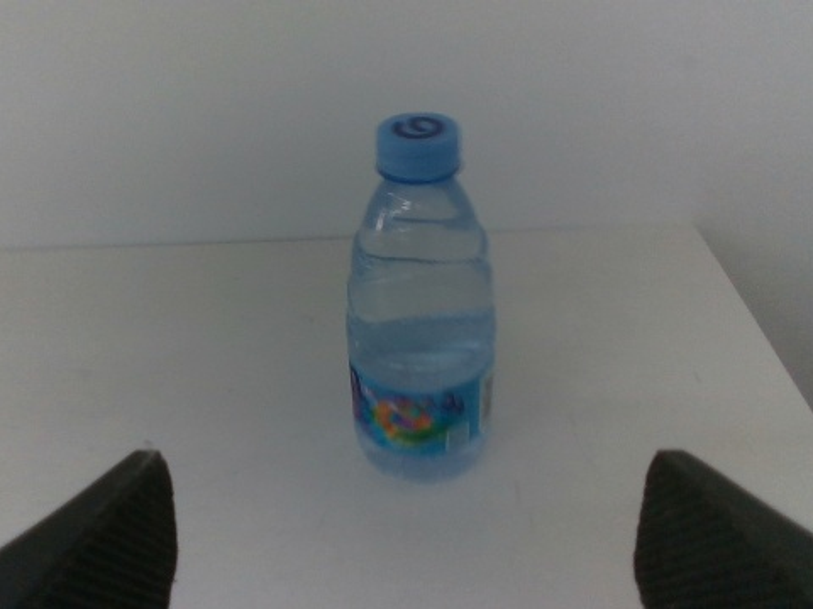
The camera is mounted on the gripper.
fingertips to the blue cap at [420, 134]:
20.0 centimetres
